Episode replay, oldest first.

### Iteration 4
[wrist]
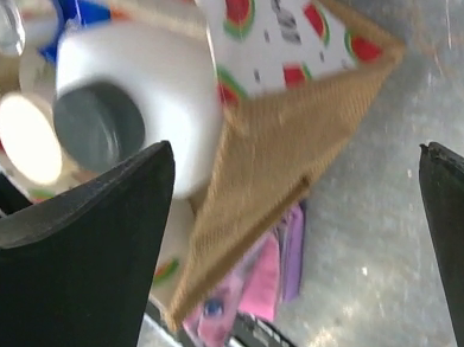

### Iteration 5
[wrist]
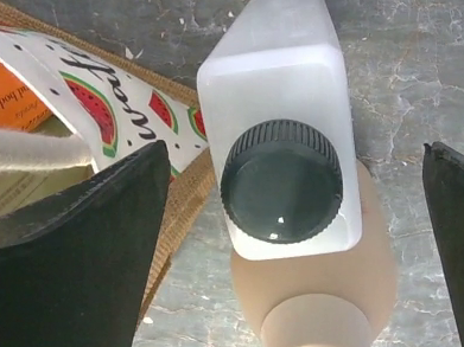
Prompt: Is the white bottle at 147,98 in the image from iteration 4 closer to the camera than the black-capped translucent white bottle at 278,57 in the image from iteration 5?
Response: No.

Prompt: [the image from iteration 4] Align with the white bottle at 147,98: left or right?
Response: Left.

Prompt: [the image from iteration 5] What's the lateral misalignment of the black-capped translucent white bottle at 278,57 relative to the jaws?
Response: Left by 5 millimeters.

